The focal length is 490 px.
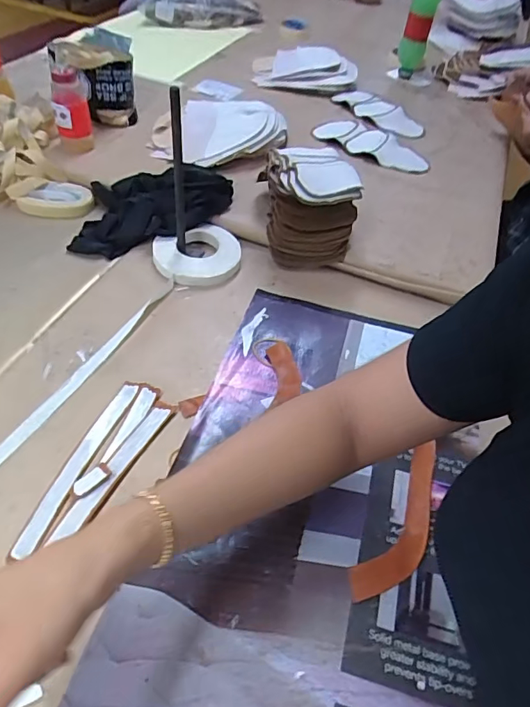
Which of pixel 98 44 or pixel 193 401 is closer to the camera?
pixel 193 401

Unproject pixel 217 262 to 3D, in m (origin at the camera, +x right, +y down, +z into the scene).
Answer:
(-0.064, -0.122, 0.659)

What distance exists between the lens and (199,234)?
0.687 m

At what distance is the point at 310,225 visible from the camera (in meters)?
0.622

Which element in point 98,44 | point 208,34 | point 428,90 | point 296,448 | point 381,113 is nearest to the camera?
point 296,448

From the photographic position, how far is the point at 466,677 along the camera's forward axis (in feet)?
1.216

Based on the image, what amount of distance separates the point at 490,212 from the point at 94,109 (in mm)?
651

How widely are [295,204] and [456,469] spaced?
354mm

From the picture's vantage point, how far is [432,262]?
67.5 centimetres

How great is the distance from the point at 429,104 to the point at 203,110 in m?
0.485

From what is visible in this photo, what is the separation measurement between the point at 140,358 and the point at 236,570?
0.828ft

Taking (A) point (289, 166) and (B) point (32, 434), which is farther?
(A) point (289, 166)

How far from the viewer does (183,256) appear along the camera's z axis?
64.4cm

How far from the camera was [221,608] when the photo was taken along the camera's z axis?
1.284ft

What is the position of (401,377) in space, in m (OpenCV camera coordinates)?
(0.101, 0.018, 0.363)

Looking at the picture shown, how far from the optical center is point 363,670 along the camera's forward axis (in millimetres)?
370

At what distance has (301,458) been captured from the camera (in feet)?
1.167

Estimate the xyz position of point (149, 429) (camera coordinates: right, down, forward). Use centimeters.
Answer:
(-11.5, 7.6, 49.0)

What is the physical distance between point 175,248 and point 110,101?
1.138ft

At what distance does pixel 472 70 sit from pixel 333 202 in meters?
0.775

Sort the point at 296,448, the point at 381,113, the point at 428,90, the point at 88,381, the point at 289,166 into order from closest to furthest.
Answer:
the point at 296,448
the point at 88,381
the point at 289,166
the point at 381,113
the point at 428,90

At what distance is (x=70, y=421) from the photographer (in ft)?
1.600

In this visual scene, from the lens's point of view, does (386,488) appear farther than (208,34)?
No
